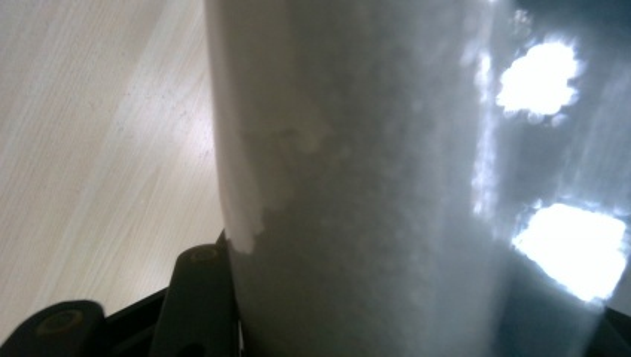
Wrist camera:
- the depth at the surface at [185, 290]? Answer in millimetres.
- 62 millimeters
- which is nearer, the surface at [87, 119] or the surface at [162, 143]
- The surface at [87, 119]
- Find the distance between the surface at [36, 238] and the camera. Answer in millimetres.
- 177 millimeters
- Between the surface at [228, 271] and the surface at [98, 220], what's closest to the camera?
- The surface at [228, 271]
